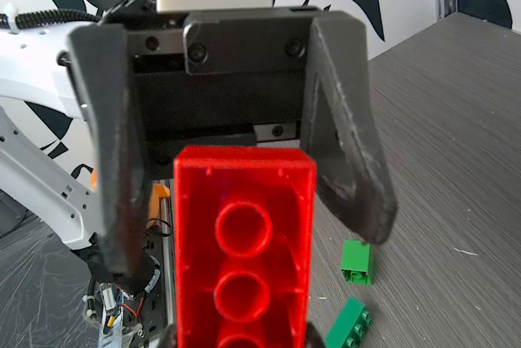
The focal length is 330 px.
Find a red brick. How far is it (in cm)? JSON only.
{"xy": [244, 281], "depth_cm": 8.3}
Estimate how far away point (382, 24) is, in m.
0.792
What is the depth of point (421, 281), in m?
0.391
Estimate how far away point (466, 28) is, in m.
0.689
